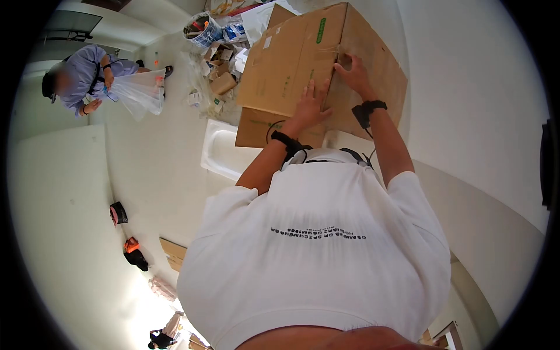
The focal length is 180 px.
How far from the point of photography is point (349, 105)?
1.850 feet

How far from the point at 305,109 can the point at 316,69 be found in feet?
0.58

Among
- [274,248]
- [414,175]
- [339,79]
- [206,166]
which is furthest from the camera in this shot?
[206,166]

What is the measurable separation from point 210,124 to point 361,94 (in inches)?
52.65

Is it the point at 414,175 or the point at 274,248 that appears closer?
the point at 274,248

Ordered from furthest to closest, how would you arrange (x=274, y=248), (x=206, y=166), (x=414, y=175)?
(x=206, y=166), (x=414, y=175), (x=274, y=248)

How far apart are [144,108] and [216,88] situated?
0.67 m

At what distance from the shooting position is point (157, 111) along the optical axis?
3.932 feet

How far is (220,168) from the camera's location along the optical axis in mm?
1605

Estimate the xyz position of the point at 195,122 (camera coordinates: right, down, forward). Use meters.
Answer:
(-0.854, -0.424, 1.592)

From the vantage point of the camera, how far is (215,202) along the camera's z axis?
14.77 inches

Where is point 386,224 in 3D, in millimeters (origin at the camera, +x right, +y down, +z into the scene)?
(167, 95, 239)

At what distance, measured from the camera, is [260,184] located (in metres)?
0.42

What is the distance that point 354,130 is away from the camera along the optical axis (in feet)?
2.06

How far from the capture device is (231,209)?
1.123ft

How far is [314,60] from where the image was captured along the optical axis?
0.54 m

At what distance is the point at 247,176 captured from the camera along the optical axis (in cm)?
43.4

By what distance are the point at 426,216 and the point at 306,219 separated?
211mm

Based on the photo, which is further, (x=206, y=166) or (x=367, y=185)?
(x=206, y=166)

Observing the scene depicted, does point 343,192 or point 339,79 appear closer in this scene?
point 343,192

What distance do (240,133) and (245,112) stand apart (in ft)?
0.40

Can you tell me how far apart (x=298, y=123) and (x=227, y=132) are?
131.0 cm

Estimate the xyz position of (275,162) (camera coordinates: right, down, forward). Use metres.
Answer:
(-0.016, -0.006, 0.444)
